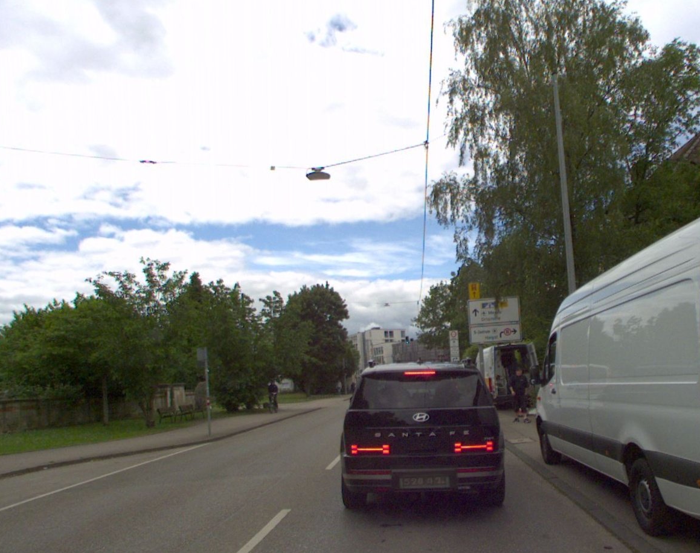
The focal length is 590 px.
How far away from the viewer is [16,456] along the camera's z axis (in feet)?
51.7

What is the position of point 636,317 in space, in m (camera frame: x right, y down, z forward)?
(2.61, 0.36, 5.07)

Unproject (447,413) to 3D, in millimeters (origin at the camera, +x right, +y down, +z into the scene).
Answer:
(1029, 1399, 5859)

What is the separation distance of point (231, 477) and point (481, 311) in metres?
15.3

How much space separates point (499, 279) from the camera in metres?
22.2

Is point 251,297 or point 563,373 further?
point 251,297

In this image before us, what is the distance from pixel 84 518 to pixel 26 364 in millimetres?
24737

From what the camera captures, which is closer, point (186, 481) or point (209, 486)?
point (209, 486)

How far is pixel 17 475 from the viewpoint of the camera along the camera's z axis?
42.9 feet

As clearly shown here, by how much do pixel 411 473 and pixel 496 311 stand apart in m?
17.5

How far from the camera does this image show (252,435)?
1981 cm

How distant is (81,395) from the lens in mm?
28424

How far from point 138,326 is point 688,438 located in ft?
67.7

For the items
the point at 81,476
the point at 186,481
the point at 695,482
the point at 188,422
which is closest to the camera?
the point at 695,482

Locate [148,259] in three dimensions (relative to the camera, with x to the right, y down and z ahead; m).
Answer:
(-7.40, -0.50, 23.45)

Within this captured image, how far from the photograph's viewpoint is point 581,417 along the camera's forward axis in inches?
263

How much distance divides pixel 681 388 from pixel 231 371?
30.5m

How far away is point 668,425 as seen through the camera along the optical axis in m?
4.27

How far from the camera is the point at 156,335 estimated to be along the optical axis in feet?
77.2

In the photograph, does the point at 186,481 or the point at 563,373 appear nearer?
the point at 563,373

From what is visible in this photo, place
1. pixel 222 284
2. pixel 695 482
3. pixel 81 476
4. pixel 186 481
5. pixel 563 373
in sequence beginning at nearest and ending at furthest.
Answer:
pixel 695 482 → pixel 563 373 → pixel 186 481 → pixel 81 476 → pixel 222 284

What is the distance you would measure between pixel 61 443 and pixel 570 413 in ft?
54.9

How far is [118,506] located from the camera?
7.90 metres
